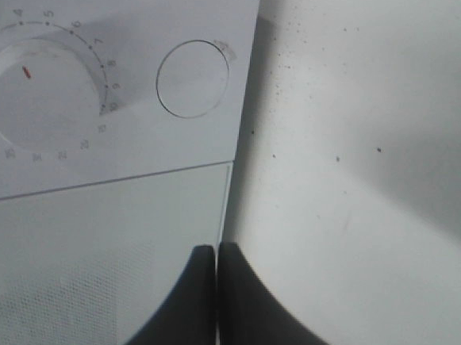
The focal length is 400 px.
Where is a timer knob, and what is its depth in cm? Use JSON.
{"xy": [44, 93], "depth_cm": 13.4}
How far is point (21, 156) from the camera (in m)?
0.158
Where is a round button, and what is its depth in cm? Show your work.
Pixel: (193, 78)
Opposite edges: (166, 106), (219, 53)
Size in pixels = √((219 - 166)² + (106 - 53)²) = 75 px
True size ≈ 3.2 cm
Distance = focal length · true size / size in pixels = 400 · 3.2 / 75 = 17.1 cm
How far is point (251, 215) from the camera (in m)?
0.219
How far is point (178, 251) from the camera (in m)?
0.225
